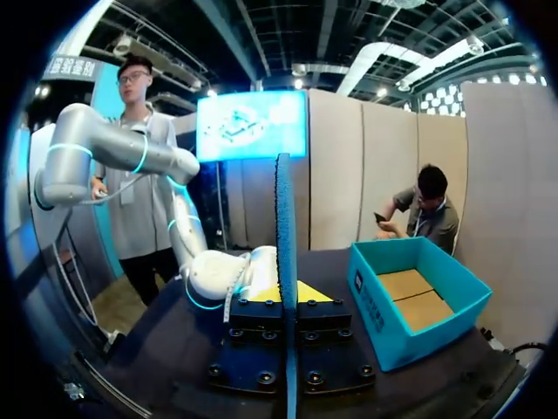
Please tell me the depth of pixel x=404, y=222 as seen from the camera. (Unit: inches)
75.1 in or so.

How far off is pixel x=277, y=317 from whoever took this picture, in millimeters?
Depth: 74 mm.

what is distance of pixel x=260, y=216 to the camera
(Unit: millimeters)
I'd estimate 2158 mm.

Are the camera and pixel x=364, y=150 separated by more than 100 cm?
yes

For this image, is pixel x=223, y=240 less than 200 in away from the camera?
yes

